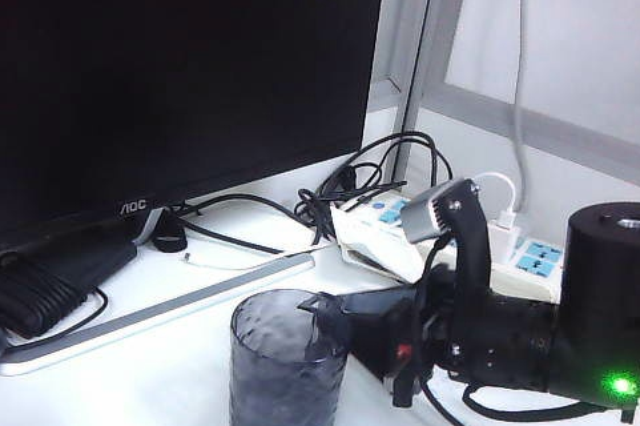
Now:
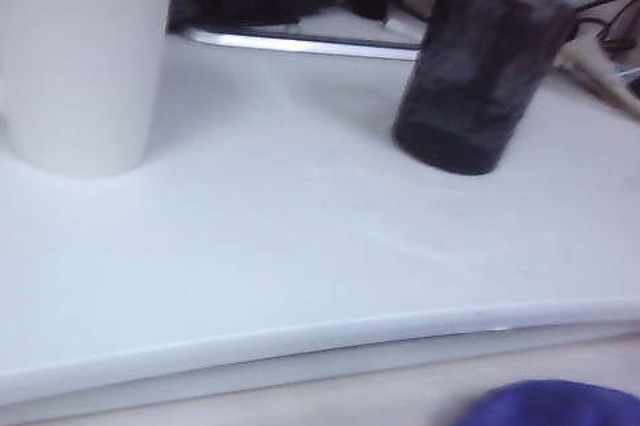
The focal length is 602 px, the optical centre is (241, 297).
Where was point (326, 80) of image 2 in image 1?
[147, 371]
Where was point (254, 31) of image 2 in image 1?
[65, 332]
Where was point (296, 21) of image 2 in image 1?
[103, 290]
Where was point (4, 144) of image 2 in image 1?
out of view
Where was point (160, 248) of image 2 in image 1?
out of view
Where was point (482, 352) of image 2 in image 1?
out of view
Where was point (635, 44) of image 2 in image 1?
[405, 176]
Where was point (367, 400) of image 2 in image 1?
out of view
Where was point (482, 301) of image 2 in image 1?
out of view
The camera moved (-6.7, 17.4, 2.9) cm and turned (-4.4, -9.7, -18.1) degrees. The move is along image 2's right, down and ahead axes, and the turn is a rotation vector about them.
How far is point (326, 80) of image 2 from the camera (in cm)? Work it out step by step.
Same point in image 1: (147, 371)
Lens distortion: small
Corrected for the turn = (147, 371) rotated by (4.4, 9.7, 18.1) degrees = (238, 308)
Parallax in y = 308 − 80 = 228 px
Pixels from centre = 308 − 297 = 11 px
Depth = (focal length × move down − pixels from centre × move ahead) / parallax = (602 × 17.4 − 11 × 2.9) / 228 = (10474.8 − 31.9) / 228 = 10442.9 / 228 = 45.8 cm
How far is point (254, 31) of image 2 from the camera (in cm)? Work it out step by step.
Same point in image 1: (65, 332)
Lens distortion: small
Corrected for the turn = (65, 332) rotated by (4.4, 9.7, 18.1) degrees = (175, 247)
Parallax in y = 247 − 31 = 216 px
Pixels from centre = 247 − 297 = -50 px
Depth = (focal length × move down − pixels from centre × move ahead) / parallax = (602 × 17.4 − (-50) × 2.9) / 216 = (10474.8 − (-145)) / 216 = 10619.8 / 216 = 49.2 cm
